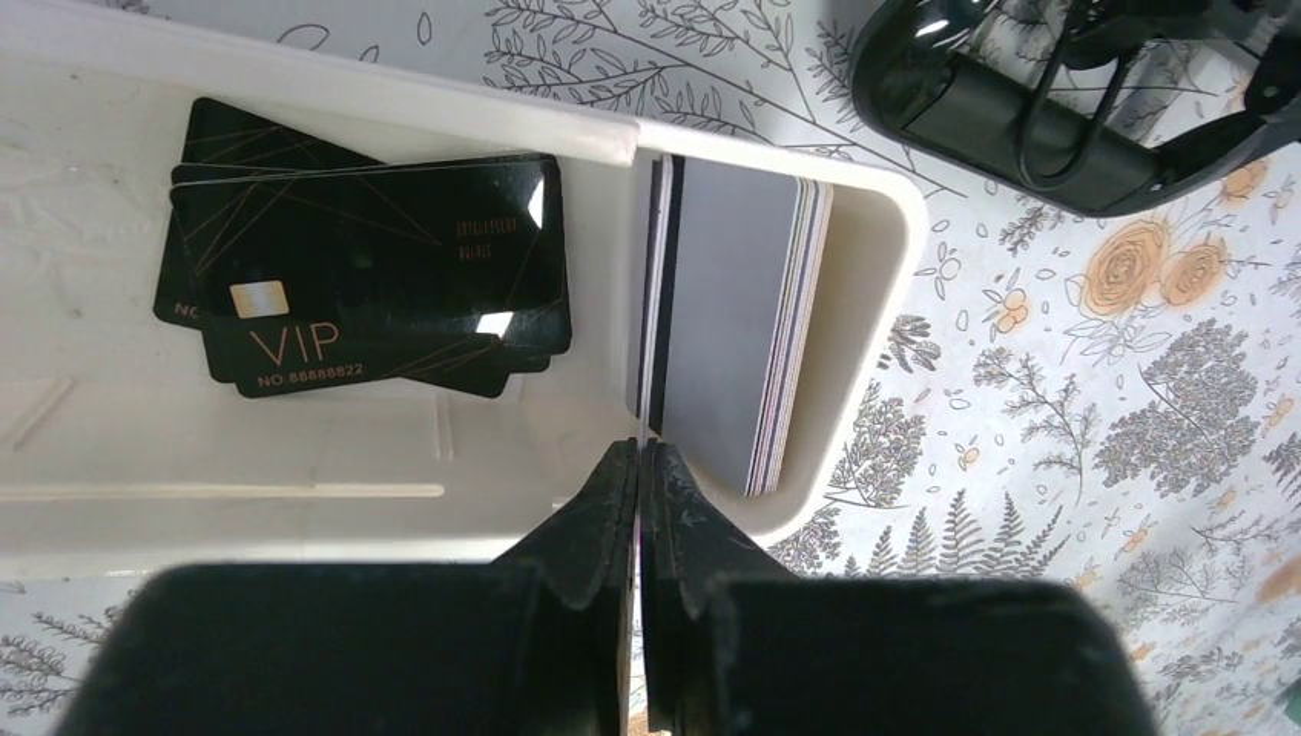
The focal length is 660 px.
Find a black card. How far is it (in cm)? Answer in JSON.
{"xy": [350, 261], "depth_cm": 15.3}
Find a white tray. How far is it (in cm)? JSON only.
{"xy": [164, 471], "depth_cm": 13.6}
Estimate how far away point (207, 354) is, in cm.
15.4
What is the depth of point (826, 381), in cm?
15.5
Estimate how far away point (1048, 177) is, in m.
0.185
